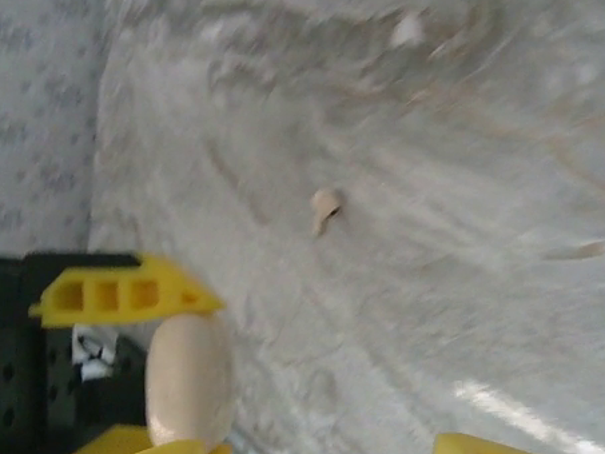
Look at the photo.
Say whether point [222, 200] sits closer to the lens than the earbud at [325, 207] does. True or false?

false

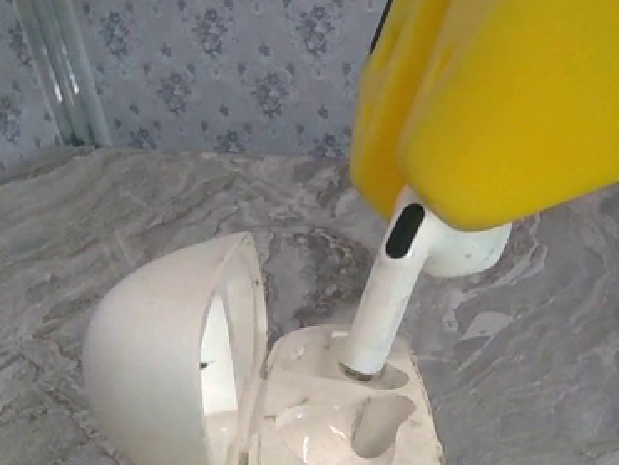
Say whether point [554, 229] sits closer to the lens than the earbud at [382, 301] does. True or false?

false

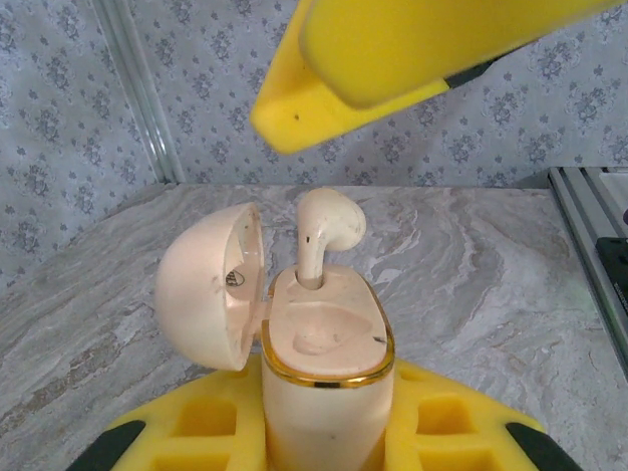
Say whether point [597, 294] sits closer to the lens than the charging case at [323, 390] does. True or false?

false

